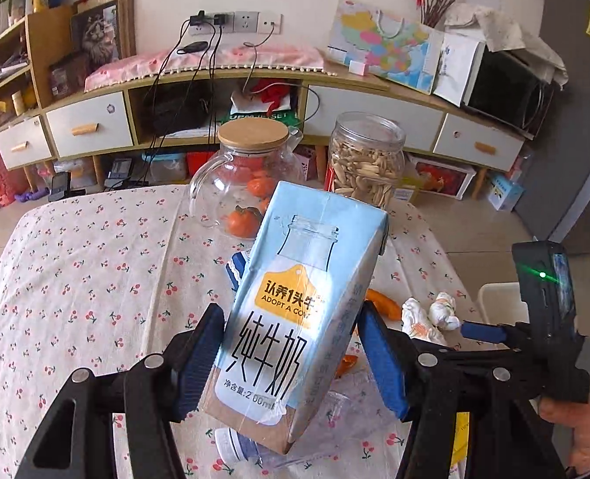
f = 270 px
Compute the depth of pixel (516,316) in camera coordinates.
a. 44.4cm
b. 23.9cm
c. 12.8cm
a.

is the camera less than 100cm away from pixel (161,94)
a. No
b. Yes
b.

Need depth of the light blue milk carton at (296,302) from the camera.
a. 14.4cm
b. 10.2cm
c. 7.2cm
b.

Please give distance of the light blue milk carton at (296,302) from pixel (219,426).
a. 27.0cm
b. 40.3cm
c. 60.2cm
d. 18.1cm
d.

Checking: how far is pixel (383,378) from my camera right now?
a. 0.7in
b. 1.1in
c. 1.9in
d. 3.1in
d.

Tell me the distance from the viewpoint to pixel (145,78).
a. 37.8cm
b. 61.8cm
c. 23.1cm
b.

